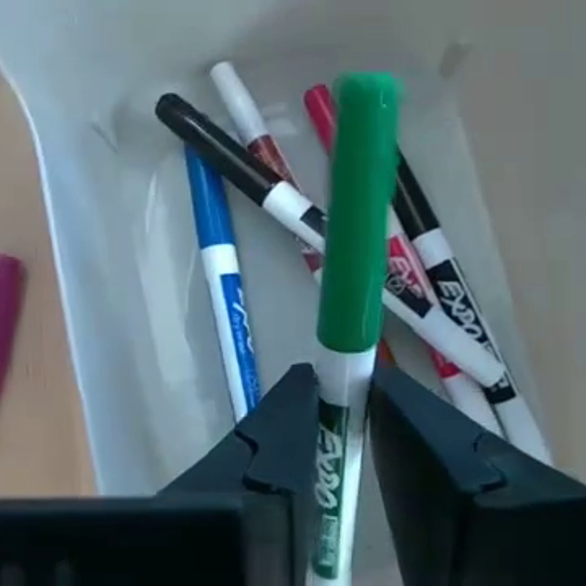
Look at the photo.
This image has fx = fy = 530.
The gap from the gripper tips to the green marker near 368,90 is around 6 centimeters.
